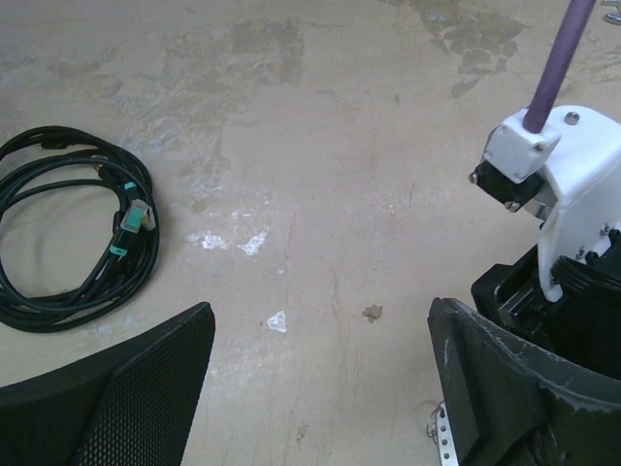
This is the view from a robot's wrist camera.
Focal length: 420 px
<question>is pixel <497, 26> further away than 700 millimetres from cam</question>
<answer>No.</answer>
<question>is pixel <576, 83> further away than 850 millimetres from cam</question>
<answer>No.</answer>
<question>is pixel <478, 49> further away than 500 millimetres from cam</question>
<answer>No.</answer>
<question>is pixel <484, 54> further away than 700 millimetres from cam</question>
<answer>No.</answer>
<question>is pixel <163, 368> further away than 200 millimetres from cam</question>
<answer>No.</answer>
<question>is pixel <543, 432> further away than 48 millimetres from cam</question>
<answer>Yes.</answer>
